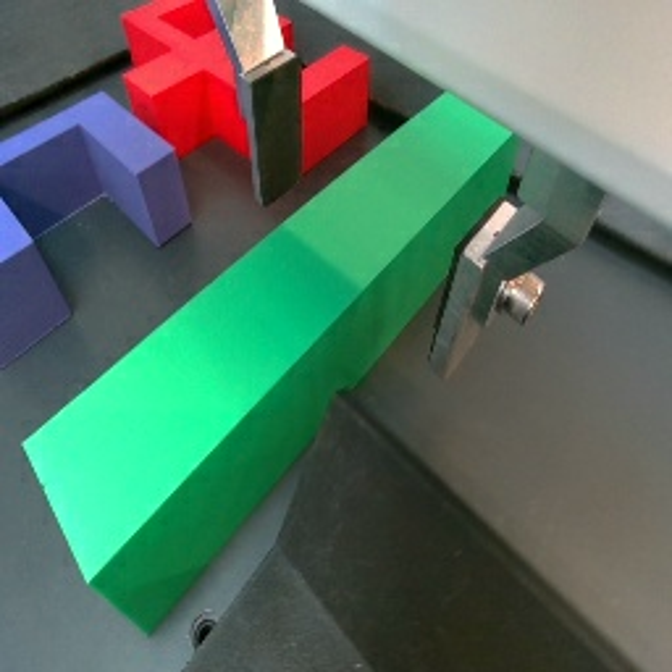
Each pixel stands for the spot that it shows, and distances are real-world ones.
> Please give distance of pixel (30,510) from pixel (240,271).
90 mm
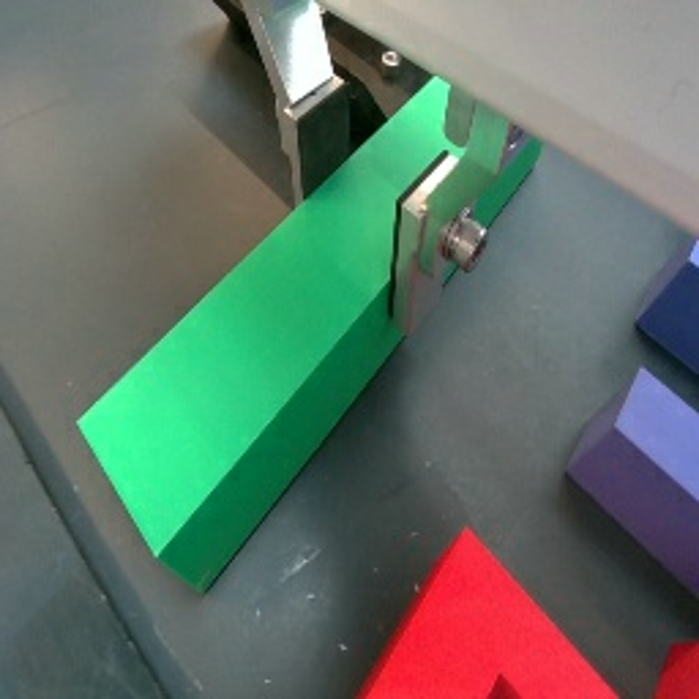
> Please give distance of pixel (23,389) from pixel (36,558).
57 mm
